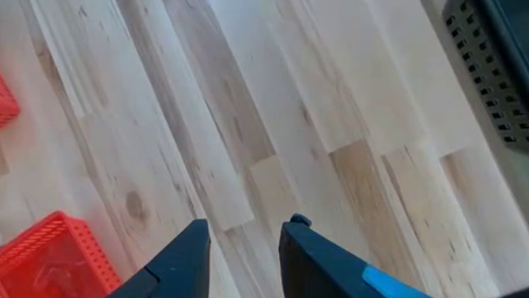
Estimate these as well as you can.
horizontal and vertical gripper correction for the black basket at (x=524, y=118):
Right: 13 cm, up: 2 cm.
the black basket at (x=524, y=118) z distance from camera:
16 cm.
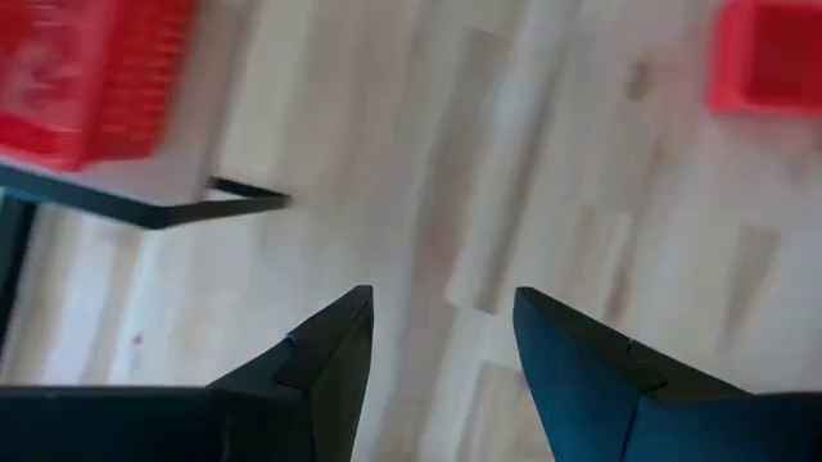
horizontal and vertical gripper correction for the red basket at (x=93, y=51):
Left: 12 cm, up: 7 cm.
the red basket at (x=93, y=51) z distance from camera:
15 cm.
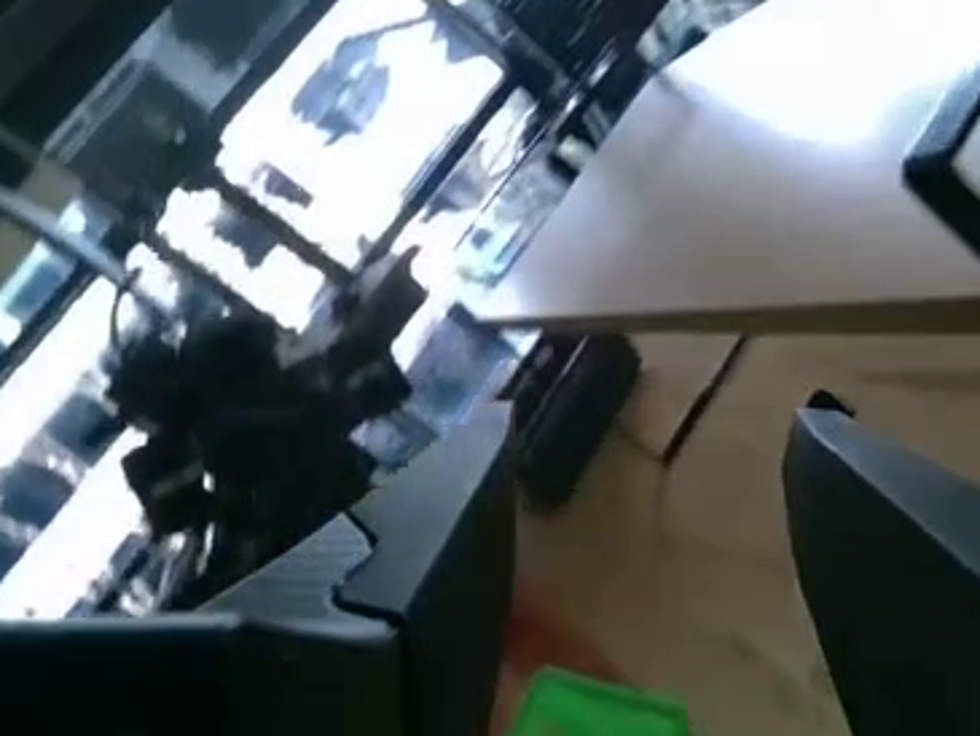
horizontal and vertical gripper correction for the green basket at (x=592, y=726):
Left: 0 cm, down: 25 cm.
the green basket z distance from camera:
36 cm.
